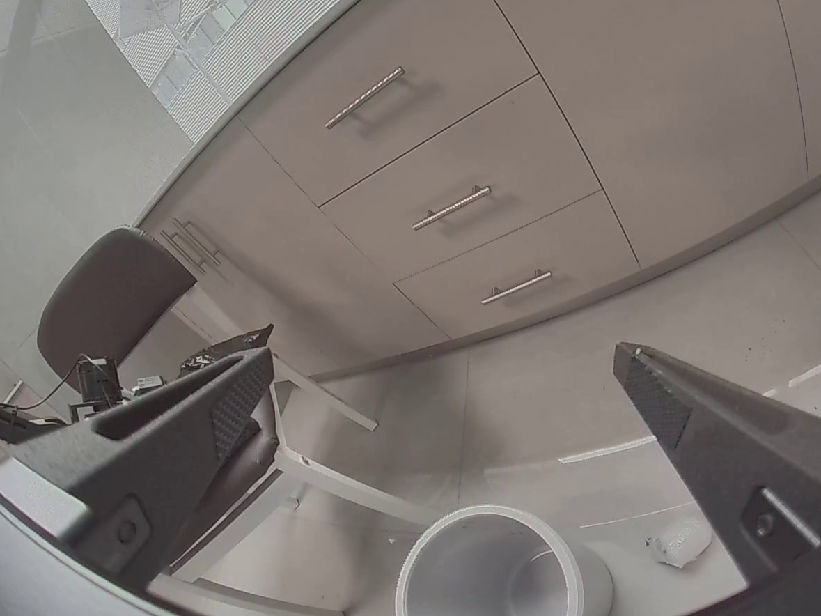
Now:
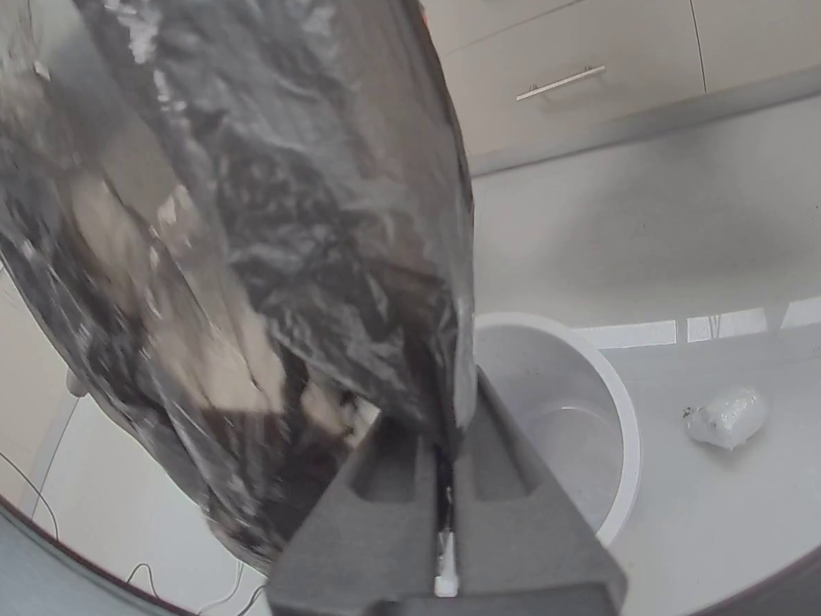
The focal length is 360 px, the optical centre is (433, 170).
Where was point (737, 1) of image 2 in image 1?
[654, 202]
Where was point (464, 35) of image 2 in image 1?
[432, 258]
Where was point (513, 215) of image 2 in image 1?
[494, 385]
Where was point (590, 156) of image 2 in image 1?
[555, 323]
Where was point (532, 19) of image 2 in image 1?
[486, 243]
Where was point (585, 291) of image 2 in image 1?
[560, 451]
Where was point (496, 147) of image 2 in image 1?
[475, 331]
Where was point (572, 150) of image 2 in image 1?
[538, 319]
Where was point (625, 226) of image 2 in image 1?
[588, 389]
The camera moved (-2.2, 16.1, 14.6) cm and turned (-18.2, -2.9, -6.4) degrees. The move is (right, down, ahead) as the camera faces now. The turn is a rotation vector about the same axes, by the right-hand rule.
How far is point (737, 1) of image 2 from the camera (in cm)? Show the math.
Same point in image 1: (654, 202)
Lens distortion: too large to triangulate
Depth ≈ 38.4 cm
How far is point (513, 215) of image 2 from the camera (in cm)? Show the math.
Same point in image 1: (494, 385)
Lens distortion: too large to triangulate
Depth ≈ 72.4 cm
